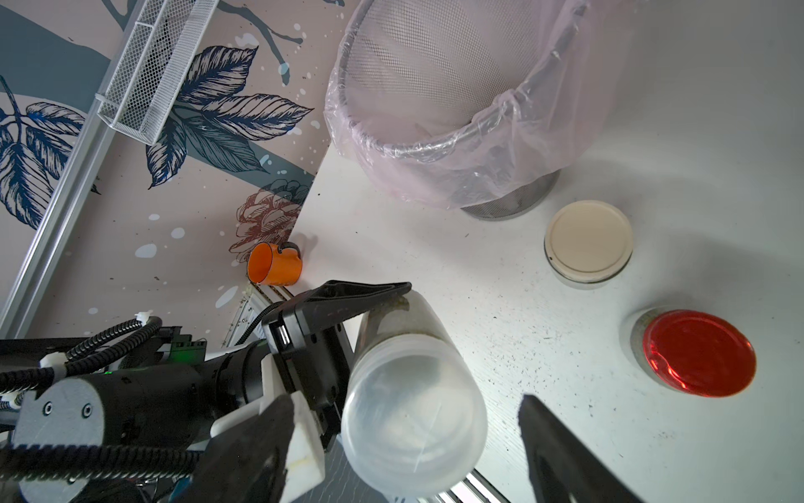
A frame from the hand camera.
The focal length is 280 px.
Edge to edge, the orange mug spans 11.7 cm.
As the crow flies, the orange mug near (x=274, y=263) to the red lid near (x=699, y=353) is 63.6 cm.
